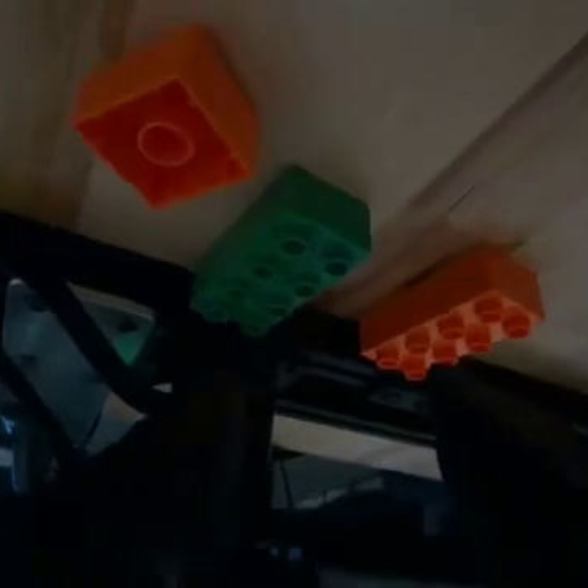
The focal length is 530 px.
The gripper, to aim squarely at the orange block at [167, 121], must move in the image up.
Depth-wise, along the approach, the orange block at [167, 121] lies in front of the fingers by 29 mm.
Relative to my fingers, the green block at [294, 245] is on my left.
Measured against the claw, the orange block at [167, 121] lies left.
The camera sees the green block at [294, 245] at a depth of 156 mm.
